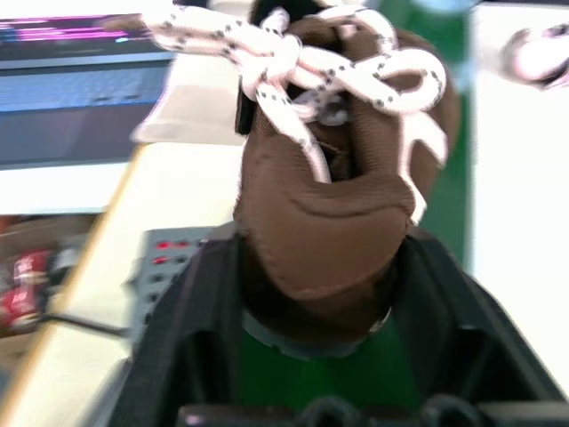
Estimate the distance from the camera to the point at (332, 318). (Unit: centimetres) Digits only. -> 8.2
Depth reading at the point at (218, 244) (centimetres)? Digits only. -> 7.6
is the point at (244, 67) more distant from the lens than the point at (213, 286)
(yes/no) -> Yes.
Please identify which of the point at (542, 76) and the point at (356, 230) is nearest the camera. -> point at (356, 230)
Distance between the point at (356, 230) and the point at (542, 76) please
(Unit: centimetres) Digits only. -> 39.4
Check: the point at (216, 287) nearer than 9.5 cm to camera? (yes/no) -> Yes.
